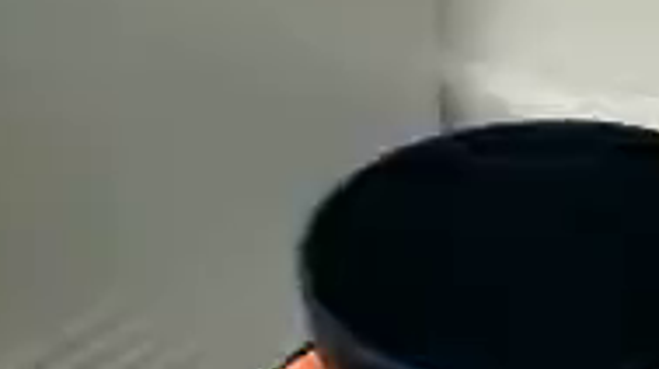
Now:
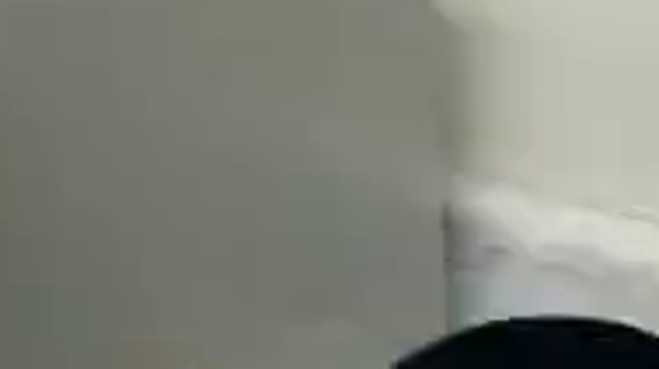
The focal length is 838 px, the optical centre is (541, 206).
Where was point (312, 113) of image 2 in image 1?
out of view
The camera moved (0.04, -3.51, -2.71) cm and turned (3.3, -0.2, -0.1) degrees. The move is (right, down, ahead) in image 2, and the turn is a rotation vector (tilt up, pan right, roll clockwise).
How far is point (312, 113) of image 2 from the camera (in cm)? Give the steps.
In image 1: out of view, so can't triangulate
Depth ≈ 29.3 cm
